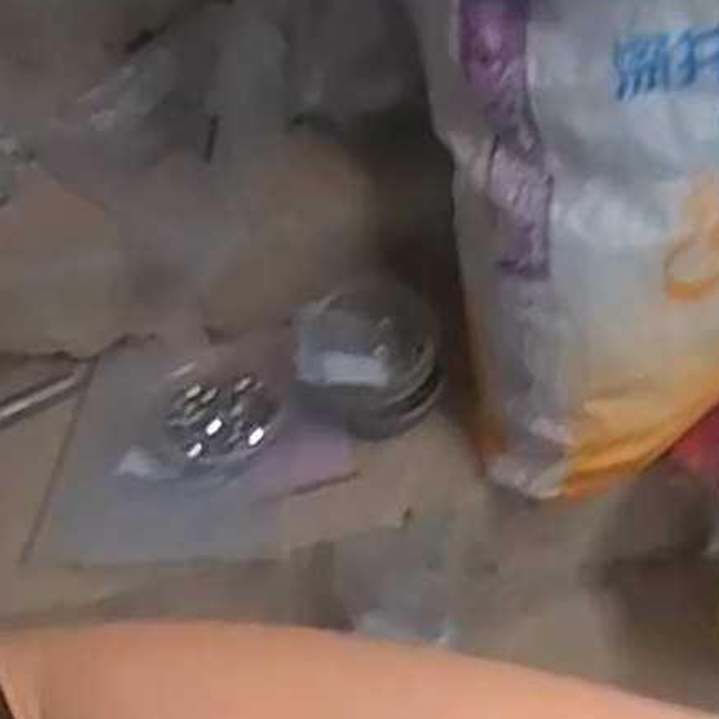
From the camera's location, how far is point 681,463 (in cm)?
101.0

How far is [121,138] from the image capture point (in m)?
1.199

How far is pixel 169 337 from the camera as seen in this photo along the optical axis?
1.243 meters

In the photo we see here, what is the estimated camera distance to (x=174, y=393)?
44.76 inches

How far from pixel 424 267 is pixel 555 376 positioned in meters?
0.343

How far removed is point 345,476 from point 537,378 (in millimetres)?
213

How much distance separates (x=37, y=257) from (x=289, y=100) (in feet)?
0.892

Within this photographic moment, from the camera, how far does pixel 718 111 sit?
0.846m

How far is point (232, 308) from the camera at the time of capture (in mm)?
1250

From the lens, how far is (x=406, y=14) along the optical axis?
39.80 inches

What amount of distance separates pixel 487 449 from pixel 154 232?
0.390m

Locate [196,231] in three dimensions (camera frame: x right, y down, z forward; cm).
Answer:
(-15.7, -12.6, 115.1)

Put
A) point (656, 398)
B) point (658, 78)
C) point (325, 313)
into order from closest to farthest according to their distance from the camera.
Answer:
point (658, 78)
point (656, 398)
point (325, 313)

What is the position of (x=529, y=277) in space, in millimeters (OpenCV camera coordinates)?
(139, -67, 941)

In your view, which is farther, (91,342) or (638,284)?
(91,342)

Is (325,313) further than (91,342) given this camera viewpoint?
No

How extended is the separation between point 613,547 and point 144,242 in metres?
0.547

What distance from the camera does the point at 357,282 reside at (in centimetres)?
111.2

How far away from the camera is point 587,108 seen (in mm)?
858

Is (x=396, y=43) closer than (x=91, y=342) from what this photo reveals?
Yes

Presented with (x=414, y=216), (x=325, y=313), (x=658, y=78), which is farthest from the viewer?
(x=414, y=216)

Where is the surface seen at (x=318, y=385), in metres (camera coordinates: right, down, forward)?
(-0.034, 0.021, 1.024)

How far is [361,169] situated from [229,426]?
0.273 meters
